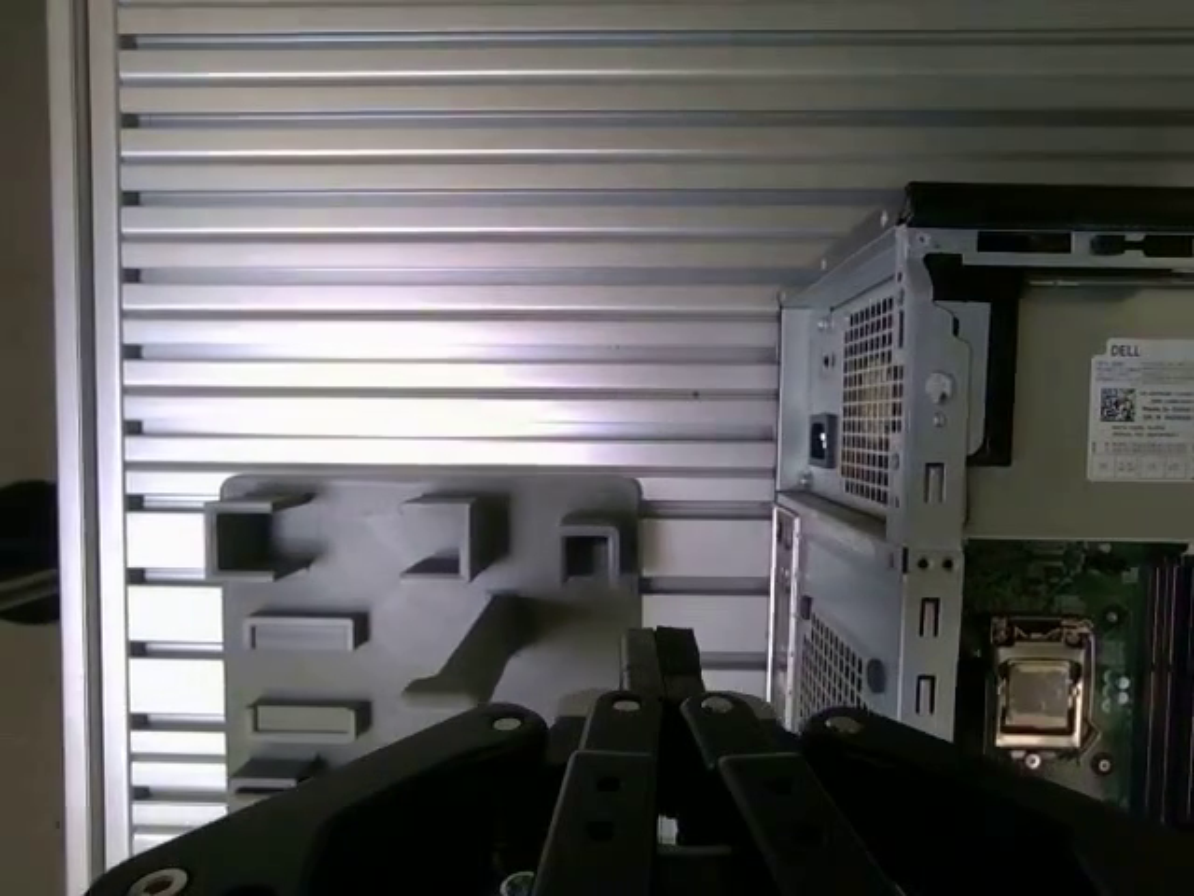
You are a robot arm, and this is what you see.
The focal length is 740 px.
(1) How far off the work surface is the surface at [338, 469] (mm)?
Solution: about 0 millimeters
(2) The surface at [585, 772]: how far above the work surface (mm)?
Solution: about 283 millimeters
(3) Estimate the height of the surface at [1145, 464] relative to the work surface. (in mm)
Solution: about 153 millimeters
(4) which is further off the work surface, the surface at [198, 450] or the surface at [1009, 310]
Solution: the surface at [1009, 310]
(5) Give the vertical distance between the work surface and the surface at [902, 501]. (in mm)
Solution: about 168 millimeters
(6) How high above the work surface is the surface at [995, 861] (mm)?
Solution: about 282 millimeters
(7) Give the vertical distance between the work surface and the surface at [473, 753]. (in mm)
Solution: about 276 millimeters
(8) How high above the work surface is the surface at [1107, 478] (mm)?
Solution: about 154 millimeters
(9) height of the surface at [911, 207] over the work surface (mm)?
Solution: about 168 millimeters
